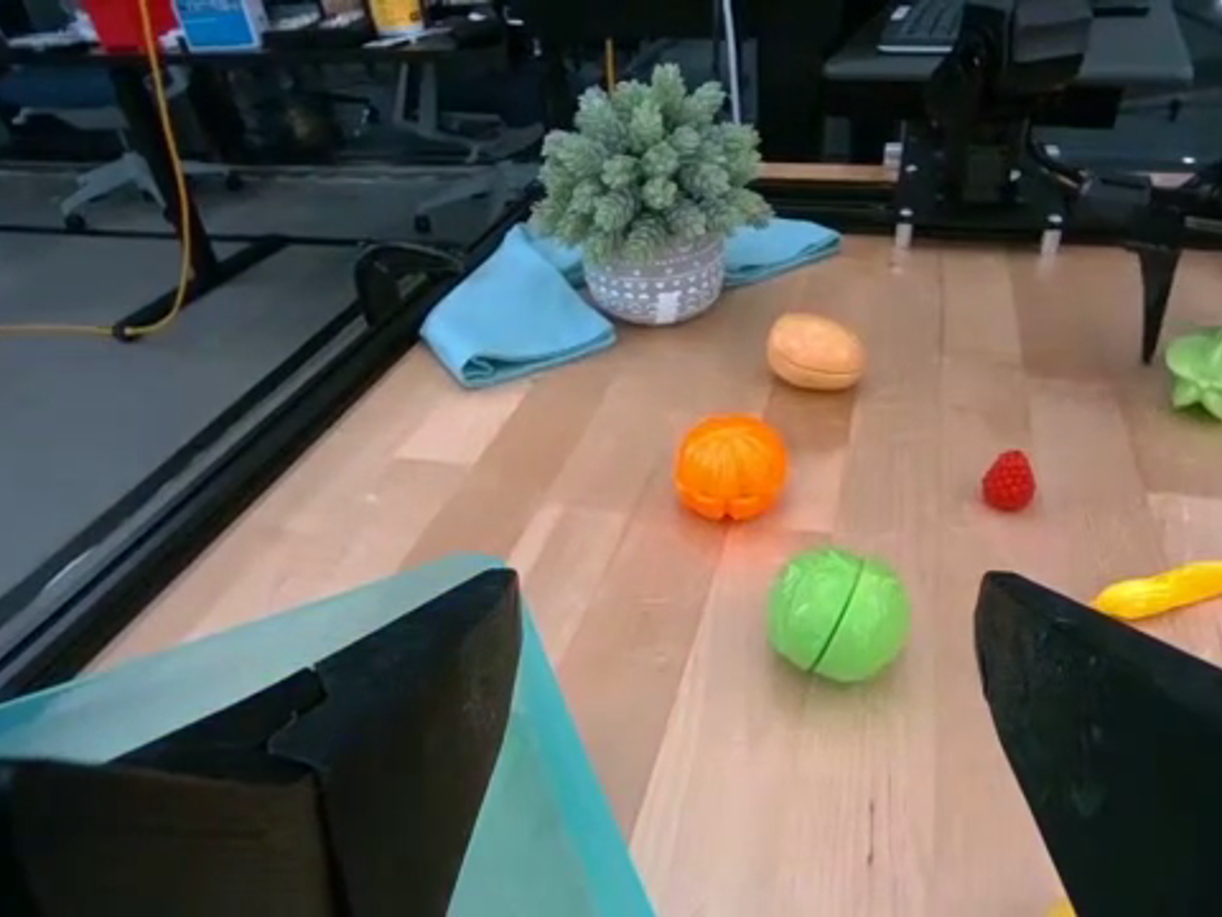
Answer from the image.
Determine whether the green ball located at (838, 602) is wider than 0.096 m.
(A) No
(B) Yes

A

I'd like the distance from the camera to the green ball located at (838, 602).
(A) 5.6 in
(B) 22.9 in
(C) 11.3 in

C

